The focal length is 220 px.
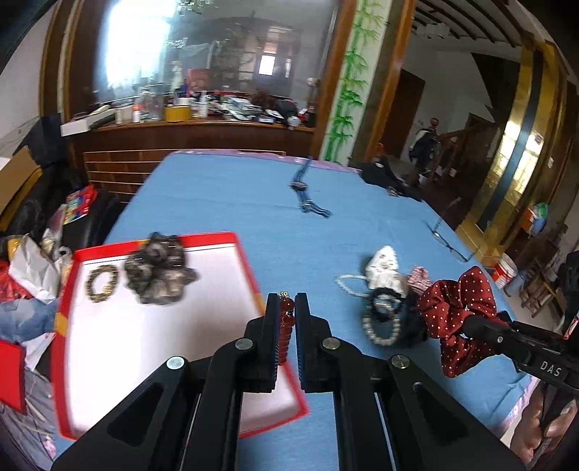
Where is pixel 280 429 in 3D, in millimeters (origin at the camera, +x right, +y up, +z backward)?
(-7, -186, -163)

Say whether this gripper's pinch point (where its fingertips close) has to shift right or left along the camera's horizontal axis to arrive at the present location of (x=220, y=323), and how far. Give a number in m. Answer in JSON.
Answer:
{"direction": "left", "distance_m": 0.077}

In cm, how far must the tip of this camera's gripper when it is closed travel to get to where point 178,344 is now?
15.9

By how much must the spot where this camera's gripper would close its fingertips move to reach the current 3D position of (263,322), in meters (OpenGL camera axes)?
(-0.011, -0.001, 0.037)

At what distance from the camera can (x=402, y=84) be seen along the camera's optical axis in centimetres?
330.6

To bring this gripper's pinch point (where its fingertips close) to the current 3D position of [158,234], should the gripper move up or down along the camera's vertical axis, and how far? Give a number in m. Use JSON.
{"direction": "up", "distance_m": 0.045}

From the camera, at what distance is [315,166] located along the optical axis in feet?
2.30

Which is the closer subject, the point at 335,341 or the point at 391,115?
the point at 335,341

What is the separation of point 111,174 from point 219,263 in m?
0.90

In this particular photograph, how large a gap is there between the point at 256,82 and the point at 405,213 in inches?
30.77

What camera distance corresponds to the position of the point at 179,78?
0.70 m

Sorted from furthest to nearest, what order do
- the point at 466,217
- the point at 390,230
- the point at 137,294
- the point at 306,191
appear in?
the point at 466,217 > the point at 306,191 > the point at 390,230 > the point at 137,294

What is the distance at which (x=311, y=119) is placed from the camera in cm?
79.3

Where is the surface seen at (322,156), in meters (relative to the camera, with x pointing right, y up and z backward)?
(0.173, 0.423, -1.033)

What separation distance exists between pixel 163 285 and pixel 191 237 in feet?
0.31

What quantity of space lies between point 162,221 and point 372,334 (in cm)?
39.0

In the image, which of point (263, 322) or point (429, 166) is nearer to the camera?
point (263, 322)

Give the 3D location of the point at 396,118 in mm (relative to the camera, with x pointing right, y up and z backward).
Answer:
(2335, 2640, -3795)

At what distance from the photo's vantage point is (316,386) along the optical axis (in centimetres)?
6.5

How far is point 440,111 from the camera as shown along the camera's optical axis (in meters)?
3.43

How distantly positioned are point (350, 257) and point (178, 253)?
28.3 centimetres

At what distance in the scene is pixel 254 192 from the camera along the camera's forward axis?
491mm

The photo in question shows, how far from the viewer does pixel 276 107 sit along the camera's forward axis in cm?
77.4

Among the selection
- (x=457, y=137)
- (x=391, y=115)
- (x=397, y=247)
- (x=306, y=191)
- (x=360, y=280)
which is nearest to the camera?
(x=360, y=280)

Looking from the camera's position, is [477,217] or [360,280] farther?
[477,217]

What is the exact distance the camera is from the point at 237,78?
29.00 inches

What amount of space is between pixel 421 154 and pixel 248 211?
9.685 feet
